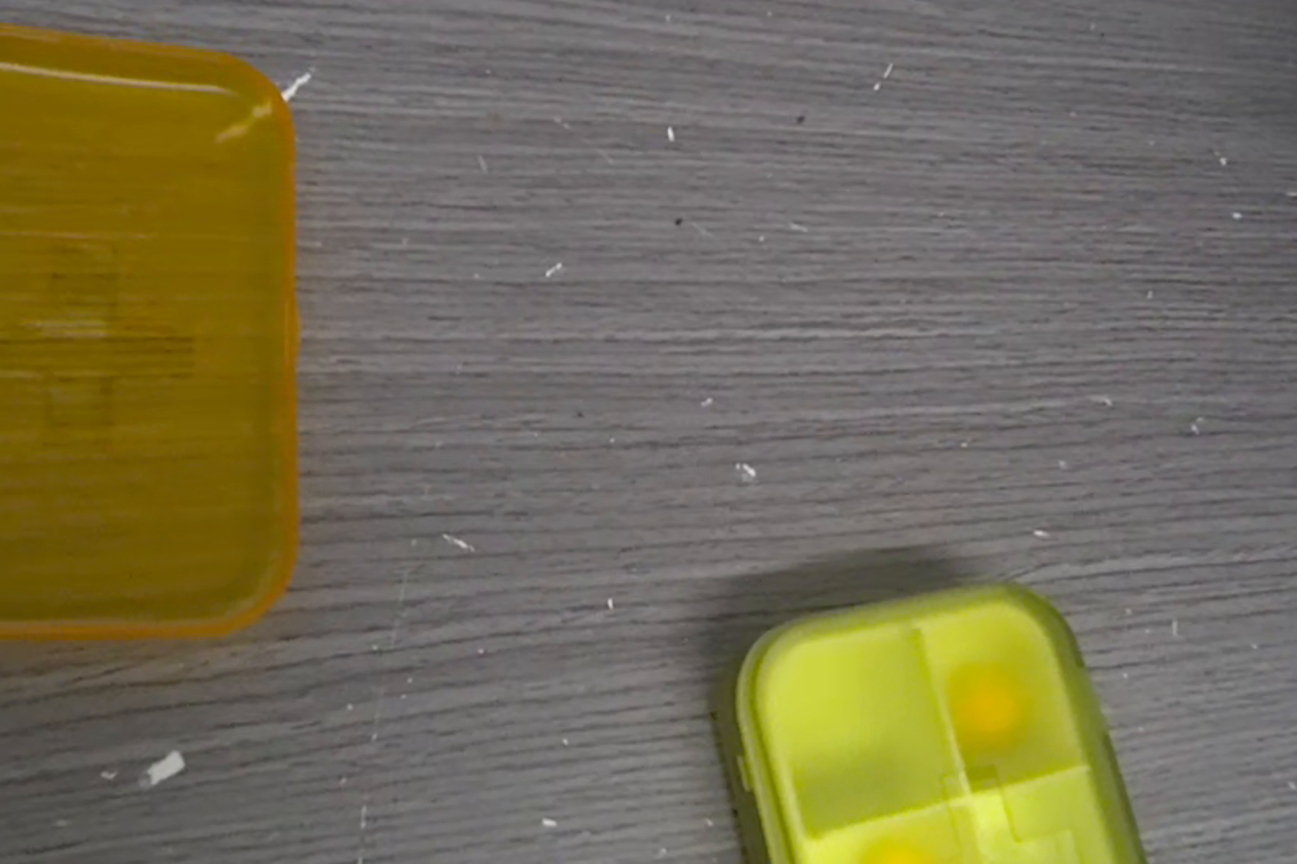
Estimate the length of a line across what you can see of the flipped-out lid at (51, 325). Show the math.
Real span ≈ 9.9 cm
Edge pixels: (51, 33), (51, 636)
Span in pixels = 636 - 33 = 603 px
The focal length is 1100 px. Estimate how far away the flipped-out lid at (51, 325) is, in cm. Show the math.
Depth = focal length × real span / span in pixels = 1100 × 9.9 / 603 = 18.1 cm
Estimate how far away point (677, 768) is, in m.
0.202
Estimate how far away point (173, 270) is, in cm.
19.3
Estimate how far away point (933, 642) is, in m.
0.203
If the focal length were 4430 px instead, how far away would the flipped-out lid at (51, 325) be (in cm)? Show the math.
Depth = focal length × real span / span in pixels = 4430 × 9.9 / 603 = 72.7 cm
